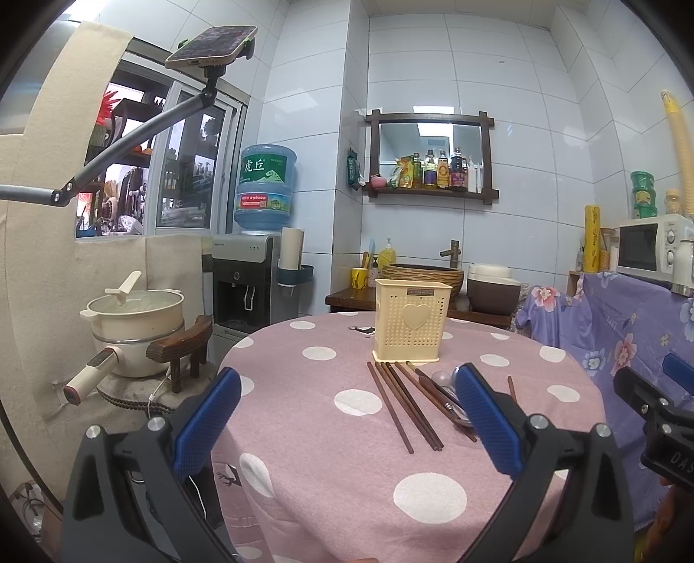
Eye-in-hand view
- Please report the distance between the lens and the spot at pixel <304, 393>. Measure in metres. Answer in JSON.
- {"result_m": 0.370}
- Please report the distance between the lens and the spot at pixel <171, 100>. Measure in metres. Answer in JSON.
- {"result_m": 0.692}
- Please report the distance between the lens and the spot at pixel <275, 106>. Measure in metres. Answer in JSON.
- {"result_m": 1.186}
- Please report the distance between the lens and the spot at pixel <201, 190>. Measure in metres. Answer in JSON.
- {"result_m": 1.072}
